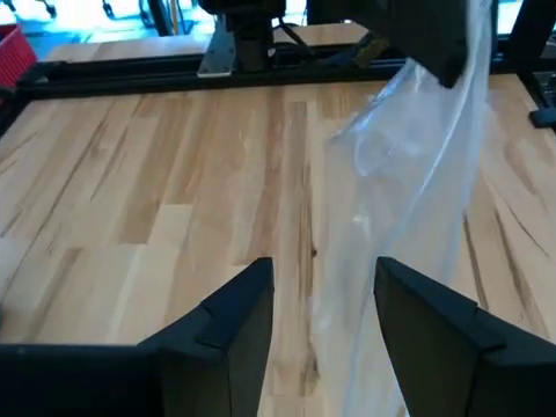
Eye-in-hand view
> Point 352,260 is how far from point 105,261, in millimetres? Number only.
243
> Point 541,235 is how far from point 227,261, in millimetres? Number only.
296
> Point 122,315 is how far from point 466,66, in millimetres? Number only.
329
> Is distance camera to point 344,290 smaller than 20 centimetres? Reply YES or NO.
NO.
